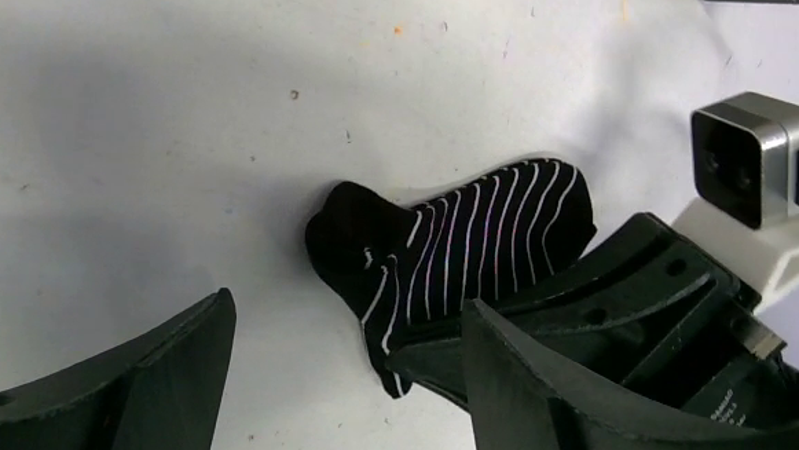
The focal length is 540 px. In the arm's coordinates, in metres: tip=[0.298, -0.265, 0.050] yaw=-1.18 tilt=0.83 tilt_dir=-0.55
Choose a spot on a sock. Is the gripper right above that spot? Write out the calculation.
Sock: at (497, 234)
Spot straight below the gripper: (268, 257)
Error right in the image ≈ 0.108 m
Error up in the image ≈ -0.018 m, ignoring height (the point only appears above the landing spot because of the viewpoint)
Image right, in the arm's axes = (cos(yaw), sin(yaw)) = (cos(-1.18), sin(-1.18)) = (0.381, -0.925)
Image up, in the arm's axes = (-sin(yaw), cos(yaw)) = (0.925, 0.381)
Move = error right · image right + error up · image up = 0.108 · (0.381, -0.925) + (-0.018) · (0.925, 0.381) = (0.024, -0.107) m
Target = tip + move = (0.298, -0.265) + (0.024, -0.107) = (0.322, -0.372) m
Length of the move = √(0.024² + (-0.107)²) = 0.110 m
Lined up (within 0.02 m)? 0.110 ≥ 0.02, so no
